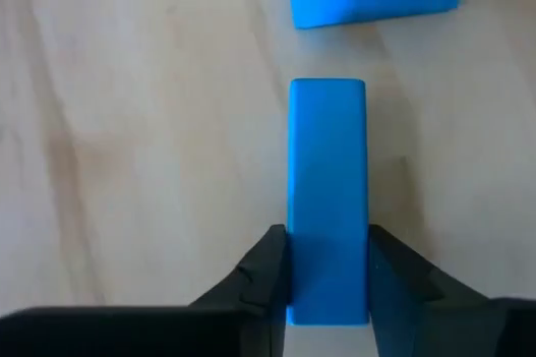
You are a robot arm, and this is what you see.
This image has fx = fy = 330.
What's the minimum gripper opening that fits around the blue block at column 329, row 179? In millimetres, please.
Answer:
22 millimetres
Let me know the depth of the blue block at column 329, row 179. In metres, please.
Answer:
0.094 metres
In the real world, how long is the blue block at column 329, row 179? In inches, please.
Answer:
2.7 inches
